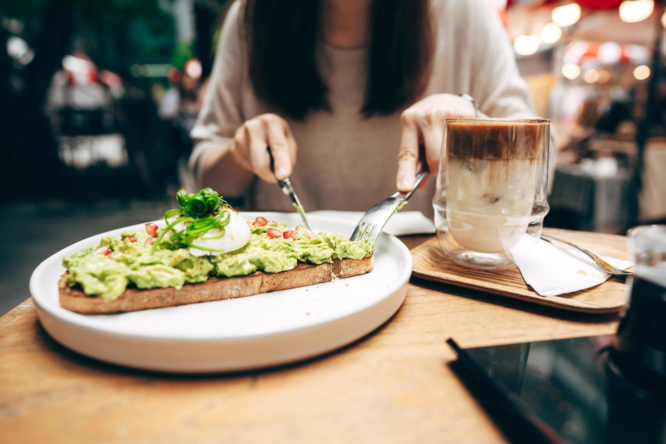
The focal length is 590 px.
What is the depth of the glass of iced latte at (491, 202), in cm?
44.3
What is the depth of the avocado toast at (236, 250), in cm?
42.0
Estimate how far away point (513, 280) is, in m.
0.429
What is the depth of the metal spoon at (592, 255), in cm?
44.4
